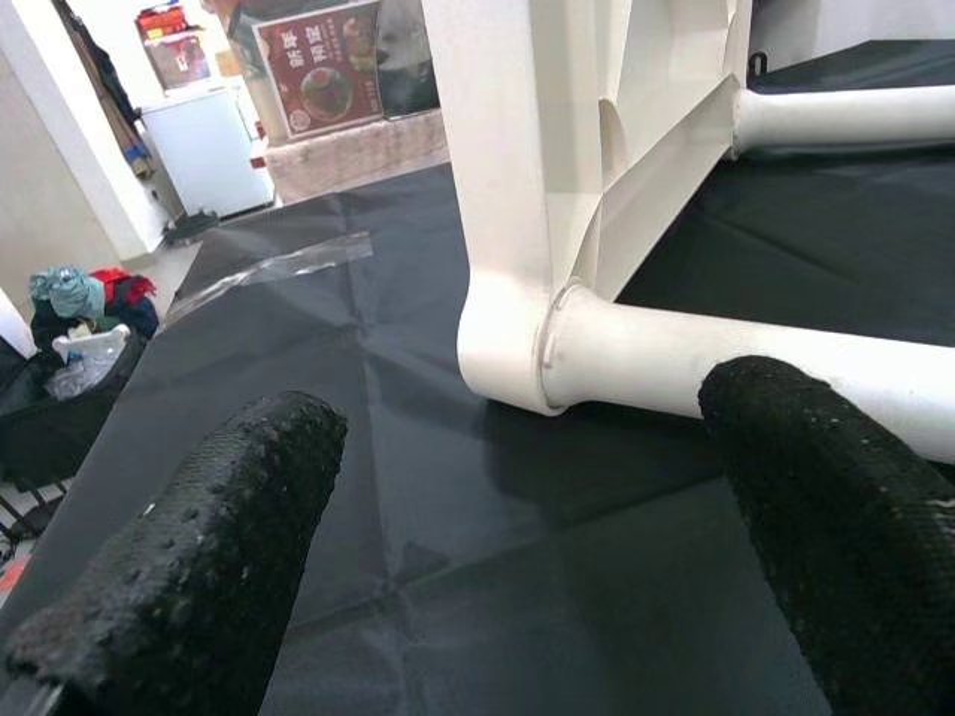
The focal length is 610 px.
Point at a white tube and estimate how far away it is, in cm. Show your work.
Pixel: (913, 112)
Edge pixels: (843, 91), (845, 141)
Apparent size = sqrt((845 - 843)**2 + (141 - 91)**2) = 50 px
Actual size ~ 3.4 cm
Depth = focal length * actual size / apparent size = 610 * 3.4 / 50 = 41.5 cm
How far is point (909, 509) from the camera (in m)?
0.06
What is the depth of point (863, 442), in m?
0.07
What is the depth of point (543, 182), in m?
0.19
